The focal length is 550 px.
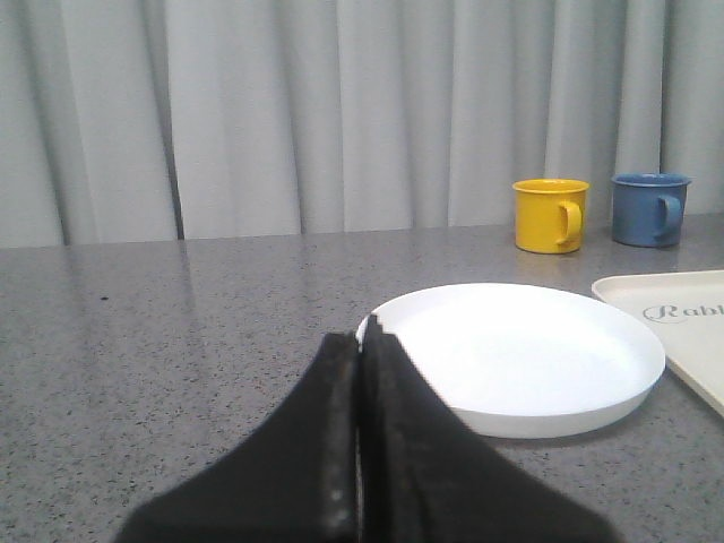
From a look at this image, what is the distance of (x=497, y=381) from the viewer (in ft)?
1.108

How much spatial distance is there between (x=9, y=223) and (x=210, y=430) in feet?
1.816

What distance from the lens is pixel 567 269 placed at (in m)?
0.528

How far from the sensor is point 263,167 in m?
0.689

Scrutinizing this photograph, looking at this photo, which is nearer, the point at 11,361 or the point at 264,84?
the point at 11,361

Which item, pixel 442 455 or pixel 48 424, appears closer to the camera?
pixel 442 455

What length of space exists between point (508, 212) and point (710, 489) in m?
0.498

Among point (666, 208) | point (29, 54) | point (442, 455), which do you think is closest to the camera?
point (442, 455)

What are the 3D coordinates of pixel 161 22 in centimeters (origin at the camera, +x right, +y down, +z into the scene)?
(-23.4, -26.1, 64.9)

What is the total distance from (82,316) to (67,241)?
0.293m

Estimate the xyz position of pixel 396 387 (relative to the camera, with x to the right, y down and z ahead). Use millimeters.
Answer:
(5, 23, 89)

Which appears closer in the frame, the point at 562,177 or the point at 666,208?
the point at 666,208

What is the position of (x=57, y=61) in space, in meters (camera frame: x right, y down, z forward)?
(-0.361, -0.218, 0.660)

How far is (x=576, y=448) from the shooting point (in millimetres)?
275

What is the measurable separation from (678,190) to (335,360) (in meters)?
0.564

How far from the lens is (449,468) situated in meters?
0.066

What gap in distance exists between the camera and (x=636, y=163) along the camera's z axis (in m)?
0.695

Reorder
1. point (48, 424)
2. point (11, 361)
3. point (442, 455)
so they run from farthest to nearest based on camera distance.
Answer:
point (11, 361)
point (48, 424)
point (442, 455)

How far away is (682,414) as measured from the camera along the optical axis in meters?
0.298

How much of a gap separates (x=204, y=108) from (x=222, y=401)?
0.433 m

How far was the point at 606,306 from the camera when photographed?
1.276 feet

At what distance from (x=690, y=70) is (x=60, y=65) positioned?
2.472ft

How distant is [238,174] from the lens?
0.691 metres
